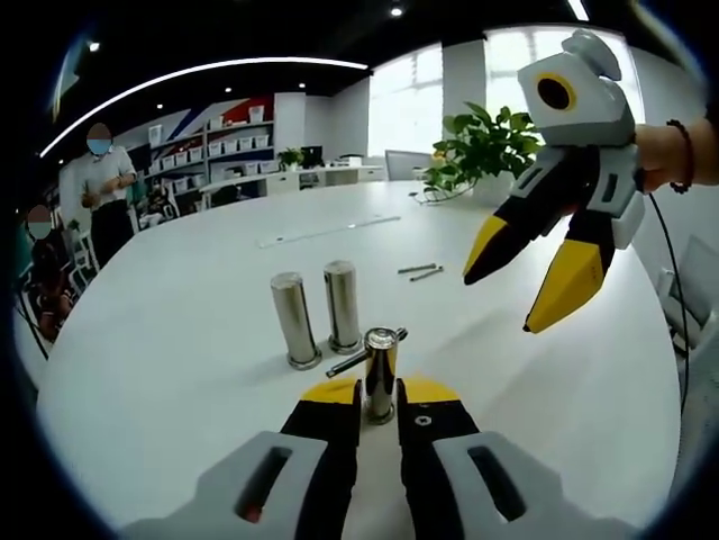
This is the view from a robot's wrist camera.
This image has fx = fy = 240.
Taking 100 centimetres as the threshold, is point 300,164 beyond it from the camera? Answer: Yep
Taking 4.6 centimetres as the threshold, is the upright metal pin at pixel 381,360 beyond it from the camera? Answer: Yep
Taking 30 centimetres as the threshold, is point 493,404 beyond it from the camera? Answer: Nope
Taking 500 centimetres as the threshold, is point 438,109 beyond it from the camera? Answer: Nope
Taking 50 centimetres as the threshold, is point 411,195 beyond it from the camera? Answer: Yep
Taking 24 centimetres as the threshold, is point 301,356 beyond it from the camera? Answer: Nope
